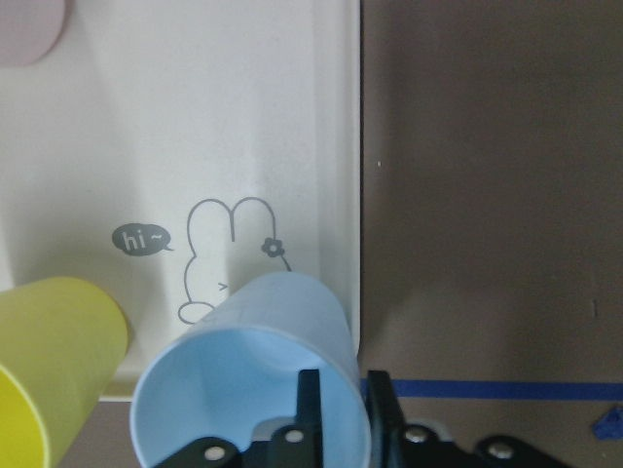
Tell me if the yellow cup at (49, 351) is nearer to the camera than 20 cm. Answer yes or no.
yes
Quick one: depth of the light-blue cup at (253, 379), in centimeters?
21.1 cm
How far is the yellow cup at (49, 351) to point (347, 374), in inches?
4.2 in
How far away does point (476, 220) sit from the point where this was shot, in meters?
0.206 m
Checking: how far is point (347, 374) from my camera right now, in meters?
0.142 m
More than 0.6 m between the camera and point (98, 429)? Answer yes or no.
no
